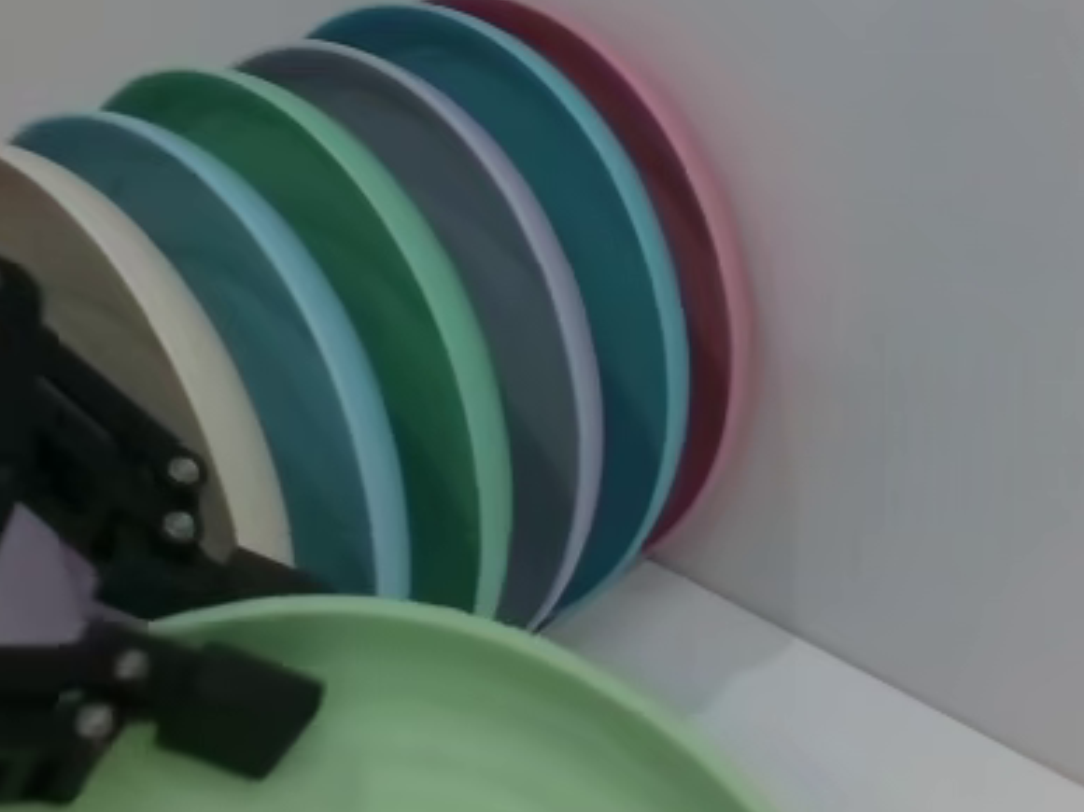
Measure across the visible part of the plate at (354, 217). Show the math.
True span ~ 14.1 cm
Edges: (212, 76), (509, 548)
Apparent span = sqrt((509 - 212)**2 + (548 - 76)**2) = 558 px
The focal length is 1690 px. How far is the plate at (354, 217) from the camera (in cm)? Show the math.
Distance = focal length * true span / apparent span = 1690 * 14.1 / 558 = 42.7 cm
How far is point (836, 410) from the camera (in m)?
0.495
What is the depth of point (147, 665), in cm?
25.5
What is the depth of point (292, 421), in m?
0.390
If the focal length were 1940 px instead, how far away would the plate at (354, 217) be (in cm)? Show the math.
Distance = focal length * true span / apparent span = 1940 * 14.1 / 558 = 49.0 cm
